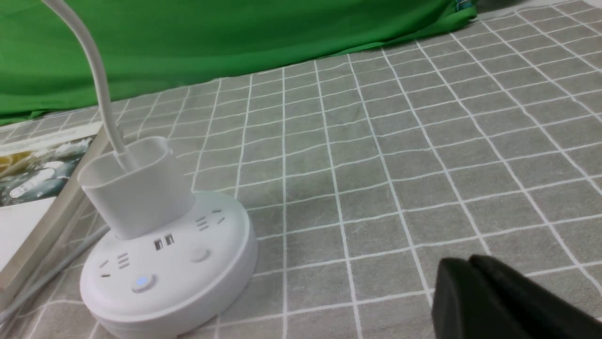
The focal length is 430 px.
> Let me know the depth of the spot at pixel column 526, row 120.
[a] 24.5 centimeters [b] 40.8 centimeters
[b]
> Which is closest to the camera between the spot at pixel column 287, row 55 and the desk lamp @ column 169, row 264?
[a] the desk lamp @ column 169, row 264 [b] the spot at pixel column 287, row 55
[a]
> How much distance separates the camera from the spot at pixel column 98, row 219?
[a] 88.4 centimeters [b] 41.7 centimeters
[b]
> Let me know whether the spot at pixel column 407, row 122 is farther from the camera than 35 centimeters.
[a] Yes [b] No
[a]
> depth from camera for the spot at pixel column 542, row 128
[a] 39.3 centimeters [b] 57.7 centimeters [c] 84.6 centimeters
[a]
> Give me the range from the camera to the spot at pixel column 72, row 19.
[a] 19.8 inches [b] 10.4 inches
[b]
